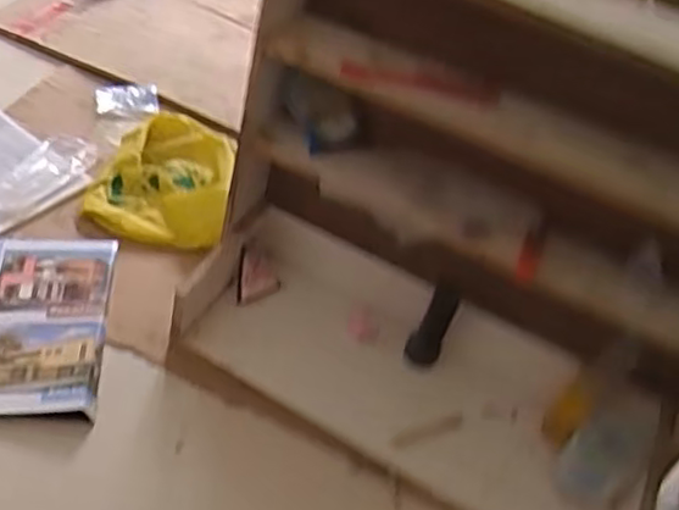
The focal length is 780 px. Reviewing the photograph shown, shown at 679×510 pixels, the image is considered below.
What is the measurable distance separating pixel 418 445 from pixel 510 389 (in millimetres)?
188

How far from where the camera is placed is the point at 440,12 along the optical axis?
2.893ft

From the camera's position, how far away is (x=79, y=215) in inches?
49.43

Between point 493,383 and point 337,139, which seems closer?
point 337,139

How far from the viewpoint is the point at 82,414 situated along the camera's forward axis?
101.3 cm

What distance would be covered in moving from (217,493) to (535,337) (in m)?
0.48

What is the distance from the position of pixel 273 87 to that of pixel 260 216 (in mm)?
261

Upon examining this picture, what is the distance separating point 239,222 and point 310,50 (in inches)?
12.43

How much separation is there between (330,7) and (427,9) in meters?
0.12

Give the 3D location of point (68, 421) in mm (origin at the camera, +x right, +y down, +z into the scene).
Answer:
(-365, 225, 1019)

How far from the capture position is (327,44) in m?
0.95

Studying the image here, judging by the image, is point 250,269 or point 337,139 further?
point 250,269

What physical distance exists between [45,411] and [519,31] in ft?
2.43

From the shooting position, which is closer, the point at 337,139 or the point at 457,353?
the point at 337,139

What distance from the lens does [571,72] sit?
34.53 inches

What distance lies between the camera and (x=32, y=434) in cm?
100.1

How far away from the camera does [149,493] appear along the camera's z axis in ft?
3.29

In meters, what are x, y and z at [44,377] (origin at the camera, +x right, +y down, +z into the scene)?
(-0.400, 0.167, 1.020)

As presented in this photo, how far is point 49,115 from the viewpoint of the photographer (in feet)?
4.68

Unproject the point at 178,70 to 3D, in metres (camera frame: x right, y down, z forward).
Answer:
(-0.346, -0.397, 1.638)

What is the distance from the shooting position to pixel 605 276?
1021 mm
